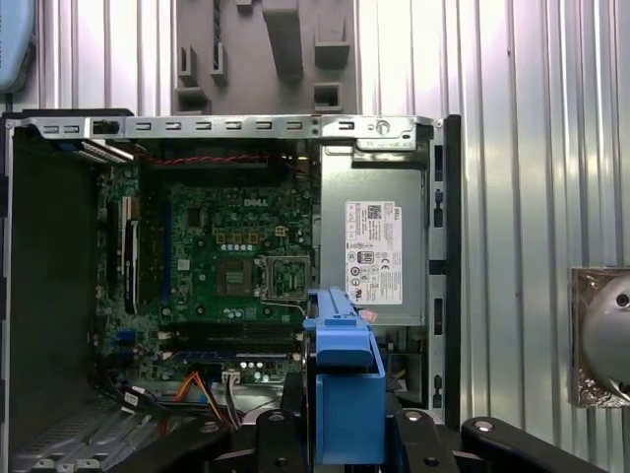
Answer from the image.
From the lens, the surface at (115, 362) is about 42.1 centimeters away.
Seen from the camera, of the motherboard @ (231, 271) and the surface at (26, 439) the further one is the motherboard @ (231, 271).
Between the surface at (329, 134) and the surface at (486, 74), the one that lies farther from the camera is the surface at (486, 74).
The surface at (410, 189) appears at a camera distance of 29.4 centimeters.
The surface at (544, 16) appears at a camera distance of 45.9 centimeters.
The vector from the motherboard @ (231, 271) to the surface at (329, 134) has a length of 21.3 centimeters.
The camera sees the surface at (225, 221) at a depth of 43.7 centimeters.
